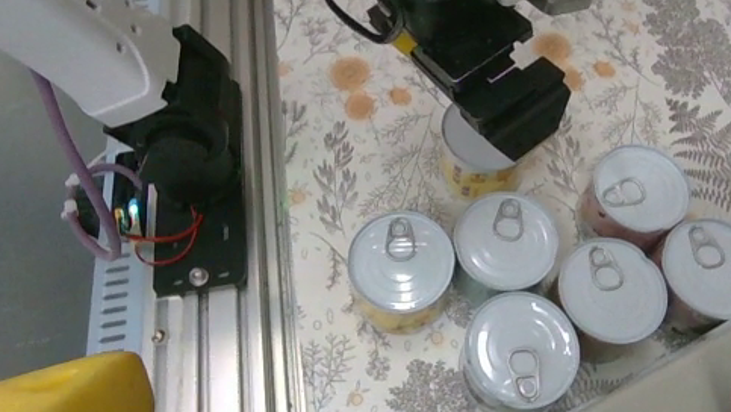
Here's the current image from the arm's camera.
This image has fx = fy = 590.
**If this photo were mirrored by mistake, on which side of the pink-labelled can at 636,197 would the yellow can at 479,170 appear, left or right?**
right

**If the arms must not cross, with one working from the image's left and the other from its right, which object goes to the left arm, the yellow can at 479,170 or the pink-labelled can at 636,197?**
the yellow can

